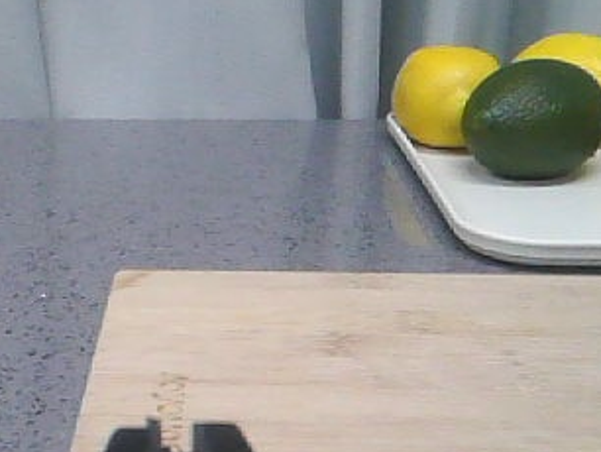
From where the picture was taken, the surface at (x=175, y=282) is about 36.7 cm away.
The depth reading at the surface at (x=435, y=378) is 30.8 cm.
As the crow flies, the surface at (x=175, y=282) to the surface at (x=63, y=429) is 8.9 cm.
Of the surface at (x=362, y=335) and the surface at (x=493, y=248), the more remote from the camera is the surface at (x=493, y=248).
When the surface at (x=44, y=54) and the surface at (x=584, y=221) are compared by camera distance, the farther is the surface at (x=44, y=54).
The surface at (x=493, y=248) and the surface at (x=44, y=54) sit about 37.0 cm from each other.
